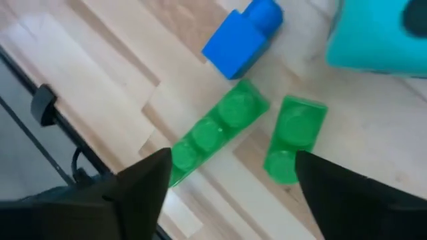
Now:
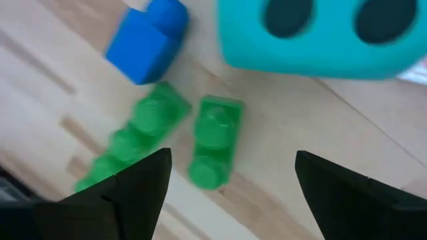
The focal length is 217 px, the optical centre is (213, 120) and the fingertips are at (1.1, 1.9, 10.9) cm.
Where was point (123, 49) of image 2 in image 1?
[221, 46]
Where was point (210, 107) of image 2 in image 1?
[294, 105]
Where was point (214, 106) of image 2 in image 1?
[298, 105]
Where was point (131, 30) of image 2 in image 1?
[231, 29]
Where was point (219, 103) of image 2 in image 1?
[303, 102]
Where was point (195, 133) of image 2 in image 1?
[274, 128]
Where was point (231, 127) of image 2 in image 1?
[314, 126]
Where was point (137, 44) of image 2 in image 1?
[234, 42]
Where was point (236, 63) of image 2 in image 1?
[347, 63]
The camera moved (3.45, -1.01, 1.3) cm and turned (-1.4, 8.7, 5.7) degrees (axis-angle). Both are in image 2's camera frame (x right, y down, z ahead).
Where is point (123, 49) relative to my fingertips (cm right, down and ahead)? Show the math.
In image 1: (221, 46)
Lens distortion: small
With the camera's turn undone = (221, 46) rotated by (1.4, -8.7, -5.7) degrees = (180, 41)
Disparity in x = 180 − 123 = 57 px
Pixels from centre = 180 − 213 = -33 px
Depth = (focal length × move right − pixels from centre × move ahead) / disparity = (217 × 3.45 − (-33) × 1.3) / 57 = (748.65 − (-42.9)) / 57 = 791.55 / 57 = 13.9 cm
Right of the camera = (x − centre x) × depth / focal length = (123 − 213) × 13.9 / 217 = -5.8 cm
Down from the camera = (y − centre y) × depth / focal length = (49 − 120) × 13.9 / 217 = -4.5 cm
From the fingertips = (right, down, depth) − fingertips = (-5.8, -4.5, 13.9) − (1.1, 1.9, 10.9) = (-6.9, -6.4, 3.0) cm
Is that point where the fingertips would close? no
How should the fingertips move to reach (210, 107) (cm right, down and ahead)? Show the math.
In image 1: (294, 105)
Lens distortion: small
With the camera's turn undone = (294, 105) rotated by (1.4, -8.7, -5.7) degrees = (256, 94)
Disparity in x = 256 − 210 = 46 px
Pixels from centre = 256 − 213 = 43 px
Depth = (focal length × move right − pixels from centre × move ahead) / disparity = (217 × 3.45 − 43 × 1.3) / 46 = (748.65 − 55.9) / 46 = 692.75 / 46 = 15.1 cm
Right of the camera = (x − centre x) × depth / focal length = (210 − 213) × 15.1 / 217 = -0.2 cm
Down from the camera = (y − centre y) × depth / focal length = (107 − 120) × 15.1 / 217 = -0.9 cm
From the fingertips = (right, down, depth) − fingertips = (-0.2, -0.9, 15.1) − (1.1, 1.9, 10.9) = (-1.3, -2.8, 4.2) cm
Is that point where the fingertips would close? no
